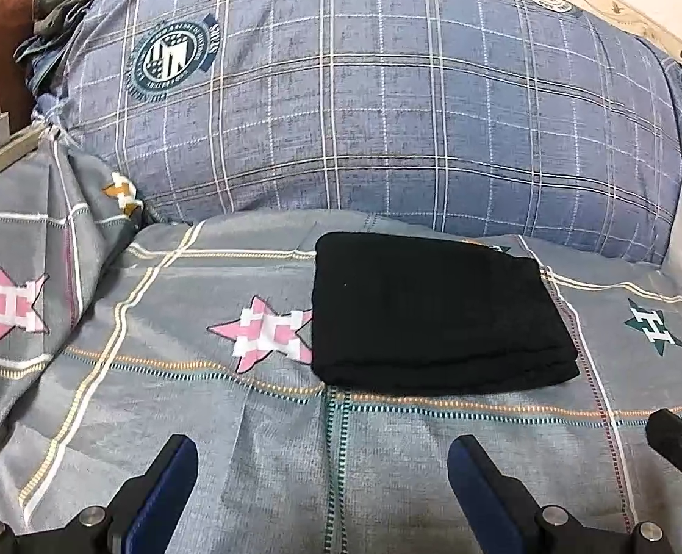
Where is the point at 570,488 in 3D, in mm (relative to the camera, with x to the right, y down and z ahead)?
(171, 144, 202)

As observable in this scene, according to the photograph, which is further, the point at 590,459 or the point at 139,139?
the point at 139,139

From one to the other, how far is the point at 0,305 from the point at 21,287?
0.04m

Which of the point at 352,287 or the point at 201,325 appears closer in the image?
the point at 352,287

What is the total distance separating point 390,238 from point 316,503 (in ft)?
0.73

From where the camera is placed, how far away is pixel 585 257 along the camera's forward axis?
50.0 cm

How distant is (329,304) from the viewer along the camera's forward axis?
0.27m

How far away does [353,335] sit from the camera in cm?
25.0

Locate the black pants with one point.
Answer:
(432, 315)

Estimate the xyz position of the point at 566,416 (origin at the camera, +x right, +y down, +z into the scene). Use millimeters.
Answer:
(186, 104, 248)

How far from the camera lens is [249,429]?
23.1 centimetres

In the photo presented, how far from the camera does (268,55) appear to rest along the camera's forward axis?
1.531 ft

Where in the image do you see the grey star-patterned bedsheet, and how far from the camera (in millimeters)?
(201,409), 243 millimeters

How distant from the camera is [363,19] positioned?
45.5 cm

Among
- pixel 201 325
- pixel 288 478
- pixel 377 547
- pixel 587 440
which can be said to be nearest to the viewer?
pixel 377 547

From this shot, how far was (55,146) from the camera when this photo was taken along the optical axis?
16.49 inches

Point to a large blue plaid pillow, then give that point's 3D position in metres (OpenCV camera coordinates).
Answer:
[384, 98], at (0.062, -0.255, 0.486)

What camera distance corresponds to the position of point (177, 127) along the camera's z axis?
48.5cm

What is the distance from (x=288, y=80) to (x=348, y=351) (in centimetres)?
41.4

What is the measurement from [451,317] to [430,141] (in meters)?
0.33
